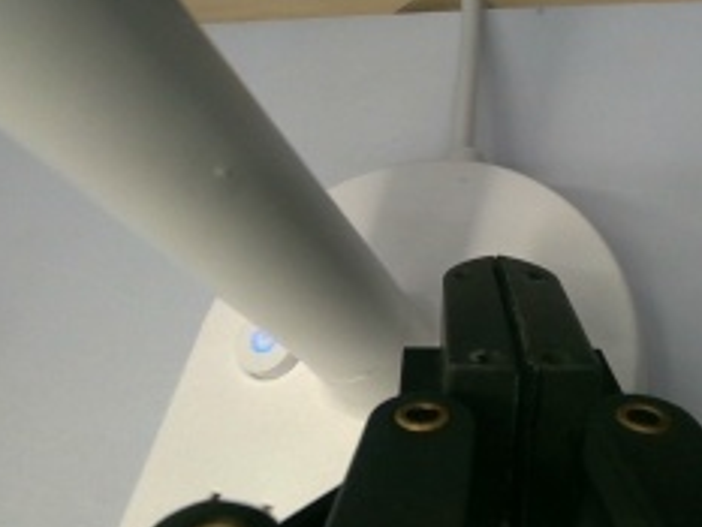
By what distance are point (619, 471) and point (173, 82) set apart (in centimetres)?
5.9

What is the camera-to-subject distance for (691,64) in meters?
0.172

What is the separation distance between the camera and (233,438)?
14.2 centimetres

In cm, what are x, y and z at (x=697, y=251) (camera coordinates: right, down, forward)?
(8.2, -0.3, 14.7)

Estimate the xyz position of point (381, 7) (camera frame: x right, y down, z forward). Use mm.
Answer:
(13, -107, 272)

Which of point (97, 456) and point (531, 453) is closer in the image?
point (531, 453)

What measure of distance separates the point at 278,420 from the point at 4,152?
0.729 feet

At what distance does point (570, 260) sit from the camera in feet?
0.423

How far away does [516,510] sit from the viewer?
0.078 m

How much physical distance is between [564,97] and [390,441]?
5.83 inches

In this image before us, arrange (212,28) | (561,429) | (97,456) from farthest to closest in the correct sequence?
(212,28) → (97,456) → (561,429)

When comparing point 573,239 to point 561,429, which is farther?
point 573,239

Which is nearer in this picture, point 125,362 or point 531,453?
point 531,453

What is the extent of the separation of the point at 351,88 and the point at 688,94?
0.109 meters

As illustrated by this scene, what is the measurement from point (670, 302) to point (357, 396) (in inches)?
3.23

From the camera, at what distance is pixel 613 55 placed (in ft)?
0.607

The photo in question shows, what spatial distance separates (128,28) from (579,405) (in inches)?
2.42

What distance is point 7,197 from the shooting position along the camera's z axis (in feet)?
0.918

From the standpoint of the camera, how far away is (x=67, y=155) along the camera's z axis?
70mm

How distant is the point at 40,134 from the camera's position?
0.068 metres

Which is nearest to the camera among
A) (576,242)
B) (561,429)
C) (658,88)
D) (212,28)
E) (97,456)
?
(561,429)

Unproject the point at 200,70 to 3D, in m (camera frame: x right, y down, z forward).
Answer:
(-0.016, -0.020, 0.071)

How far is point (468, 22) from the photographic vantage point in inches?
8.31
